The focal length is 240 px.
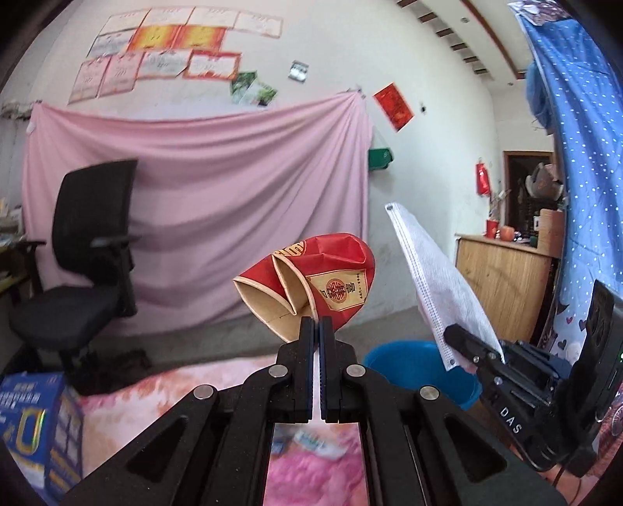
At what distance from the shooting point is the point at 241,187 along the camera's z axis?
1.02 meters

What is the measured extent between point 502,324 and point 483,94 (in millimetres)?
3847

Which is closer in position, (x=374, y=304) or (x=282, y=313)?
(x=282, y=313)

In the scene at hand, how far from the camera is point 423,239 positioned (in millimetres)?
180

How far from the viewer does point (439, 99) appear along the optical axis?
5.590ft

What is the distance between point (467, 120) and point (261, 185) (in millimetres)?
2682

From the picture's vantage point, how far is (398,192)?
1580 millimetres

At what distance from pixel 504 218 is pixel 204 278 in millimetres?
4144

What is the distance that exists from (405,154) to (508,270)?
124.3cm

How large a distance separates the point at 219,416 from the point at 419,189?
195.4 centimetres

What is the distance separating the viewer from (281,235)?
1151mm

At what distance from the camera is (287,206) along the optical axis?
1160mm

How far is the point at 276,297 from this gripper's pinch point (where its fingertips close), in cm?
2.5

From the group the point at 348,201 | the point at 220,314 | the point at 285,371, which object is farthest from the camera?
the point at 348,201

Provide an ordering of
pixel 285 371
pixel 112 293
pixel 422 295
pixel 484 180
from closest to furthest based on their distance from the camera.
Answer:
1. pixel 285 371
2. pixel 422 295
3. pixel 112 293
4. pixel 484 180

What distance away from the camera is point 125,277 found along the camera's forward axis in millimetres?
562

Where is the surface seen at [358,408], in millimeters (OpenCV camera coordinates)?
(14, 46, 65)

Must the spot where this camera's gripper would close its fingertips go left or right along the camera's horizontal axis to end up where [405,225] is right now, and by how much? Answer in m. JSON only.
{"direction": "right", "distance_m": 0.077}

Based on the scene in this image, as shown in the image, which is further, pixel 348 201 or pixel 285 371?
pixel 348 201

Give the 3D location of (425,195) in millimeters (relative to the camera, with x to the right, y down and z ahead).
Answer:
(919, -545, 1747)

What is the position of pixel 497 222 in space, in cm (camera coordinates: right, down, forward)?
(82.1, -17.6, 82.1)

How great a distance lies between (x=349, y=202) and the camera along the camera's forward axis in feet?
4.26

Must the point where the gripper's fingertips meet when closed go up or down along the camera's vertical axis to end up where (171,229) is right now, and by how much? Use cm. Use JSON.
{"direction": "up", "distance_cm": 17.4}

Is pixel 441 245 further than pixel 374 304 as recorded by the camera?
Yes

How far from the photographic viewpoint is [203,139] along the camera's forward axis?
0.87 metres

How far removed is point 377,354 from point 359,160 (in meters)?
1.11

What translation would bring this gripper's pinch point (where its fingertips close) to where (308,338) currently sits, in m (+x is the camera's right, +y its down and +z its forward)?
(-0.002, -0.002, -0.030)
